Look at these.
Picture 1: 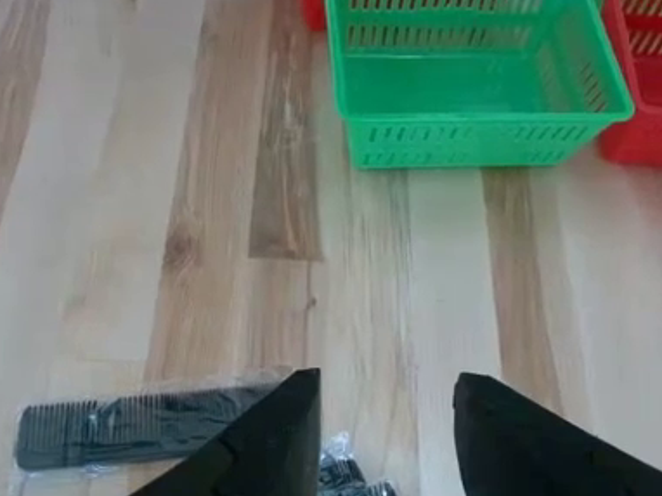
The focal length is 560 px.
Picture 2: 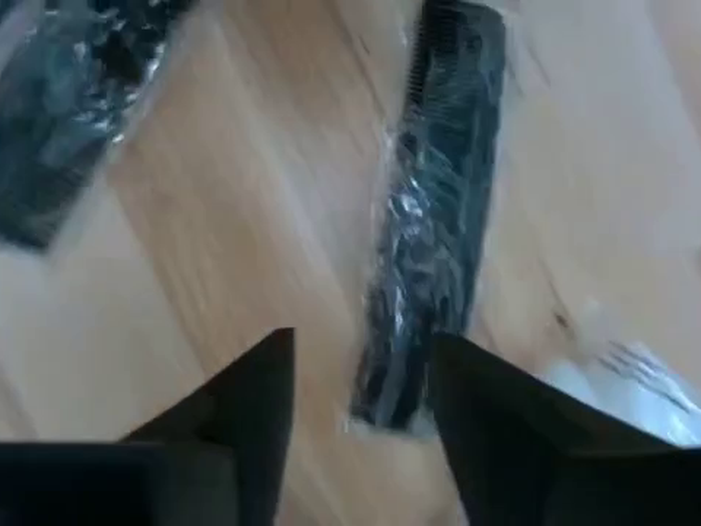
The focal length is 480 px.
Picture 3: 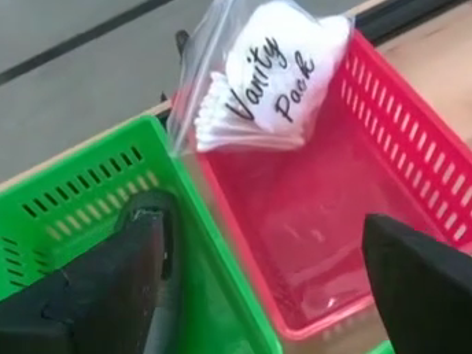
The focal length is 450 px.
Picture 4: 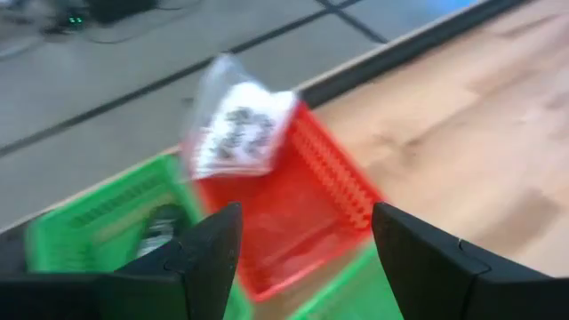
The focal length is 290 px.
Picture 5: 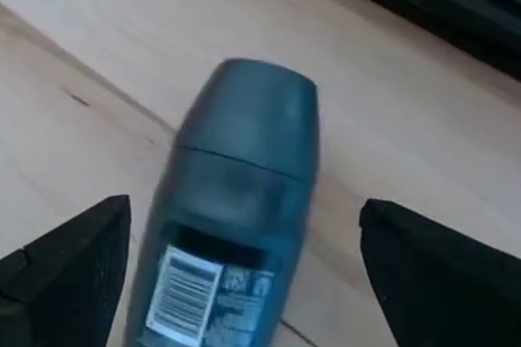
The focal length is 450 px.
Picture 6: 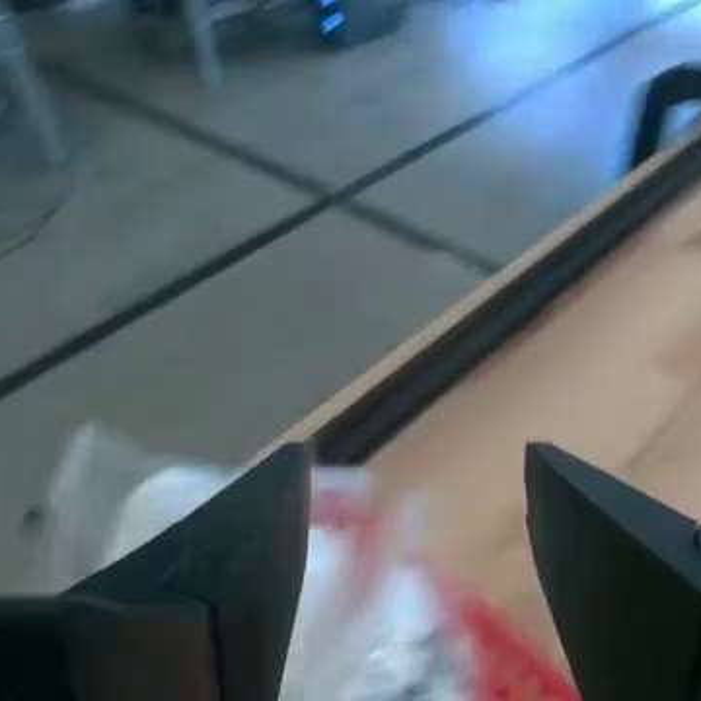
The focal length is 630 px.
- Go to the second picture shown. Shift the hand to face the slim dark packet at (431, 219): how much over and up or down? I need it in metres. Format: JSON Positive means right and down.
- {"right_m": 0.020, "down_m": -0.022}
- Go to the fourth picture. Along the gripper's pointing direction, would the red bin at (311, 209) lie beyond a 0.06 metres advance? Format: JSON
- {"estimate": true}
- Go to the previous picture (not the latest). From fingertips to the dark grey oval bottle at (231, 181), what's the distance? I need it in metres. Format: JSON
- {"estimate_m": 0.011}
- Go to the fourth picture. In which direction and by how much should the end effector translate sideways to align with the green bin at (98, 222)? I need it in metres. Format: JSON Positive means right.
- {"right_m": -0.170}
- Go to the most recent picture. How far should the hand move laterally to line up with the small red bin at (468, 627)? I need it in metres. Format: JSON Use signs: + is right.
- {"right_m": 0.020}
